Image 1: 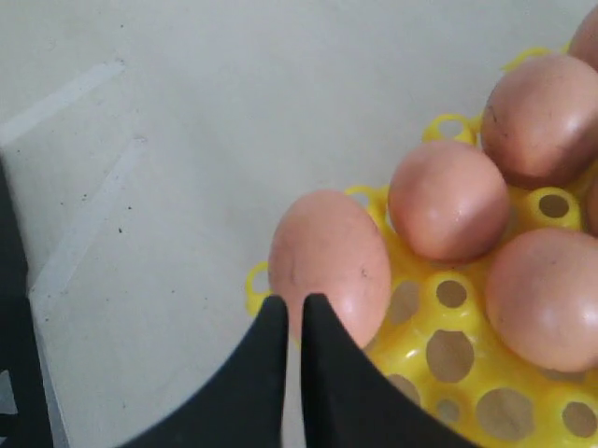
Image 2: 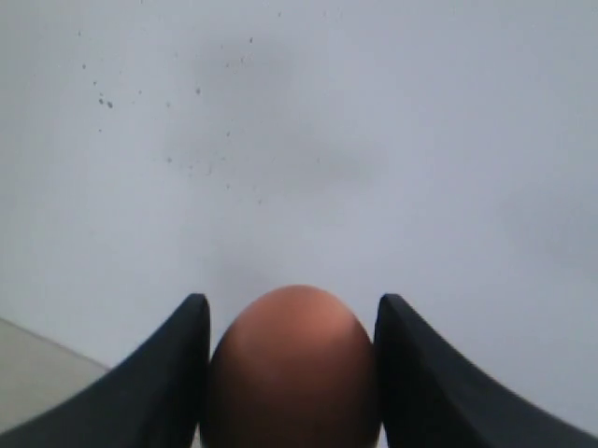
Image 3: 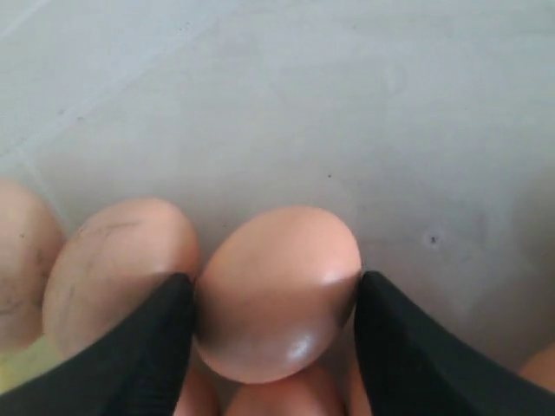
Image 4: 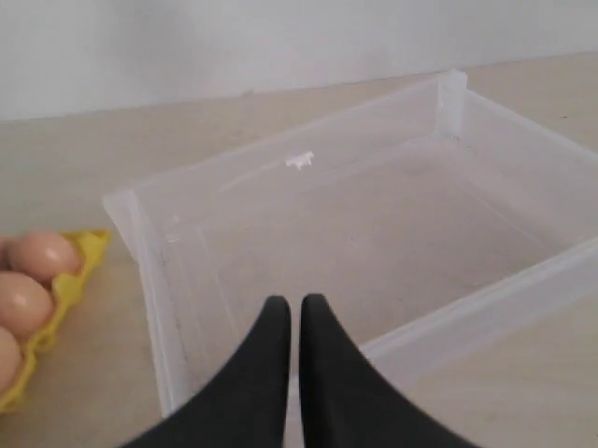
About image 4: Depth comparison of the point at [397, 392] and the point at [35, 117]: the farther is the point at [35, 117].
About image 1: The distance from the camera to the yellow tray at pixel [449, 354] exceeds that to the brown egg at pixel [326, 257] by 31 millimetres.
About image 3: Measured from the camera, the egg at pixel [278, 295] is 105 millimetres away.
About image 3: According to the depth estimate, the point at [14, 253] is 126 millimetres from the camera.
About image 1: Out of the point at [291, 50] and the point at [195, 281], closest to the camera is the point at [195, 281].
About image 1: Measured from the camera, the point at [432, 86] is 255 millimetres away.
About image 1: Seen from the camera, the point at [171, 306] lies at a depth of 224 millimetres.
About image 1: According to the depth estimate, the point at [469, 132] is 181 millimetres from the camera.
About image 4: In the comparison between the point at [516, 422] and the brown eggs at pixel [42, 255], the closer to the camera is the point at [516, 422].
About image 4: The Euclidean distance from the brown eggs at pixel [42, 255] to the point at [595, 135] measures 498 millimetres.
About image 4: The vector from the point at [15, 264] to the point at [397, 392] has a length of 349 millimetres.
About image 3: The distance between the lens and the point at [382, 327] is 96 millimetres.
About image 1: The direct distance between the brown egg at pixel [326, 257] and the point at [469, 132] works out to 84 millimetres.
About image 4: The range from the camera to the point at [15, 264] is 342 millimetres.
